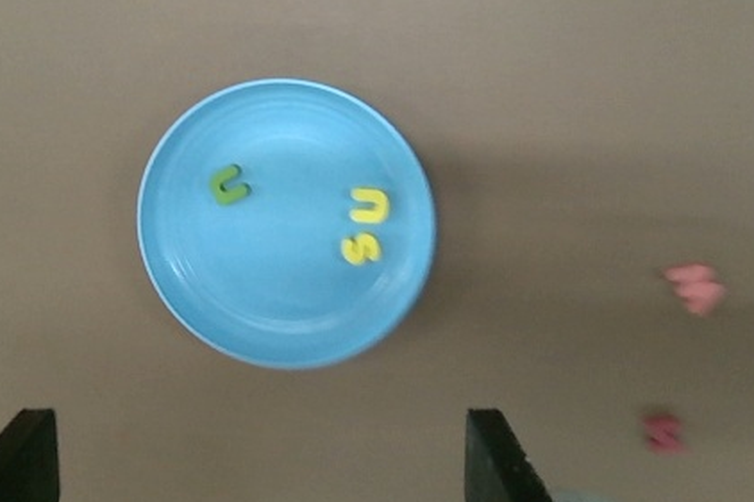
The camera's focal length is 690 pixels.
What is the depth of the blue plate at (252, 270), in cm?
46.0
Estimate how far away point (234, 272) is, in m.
0.487
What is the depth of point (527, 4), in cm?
44.2
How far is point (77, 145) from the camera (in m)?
0.488
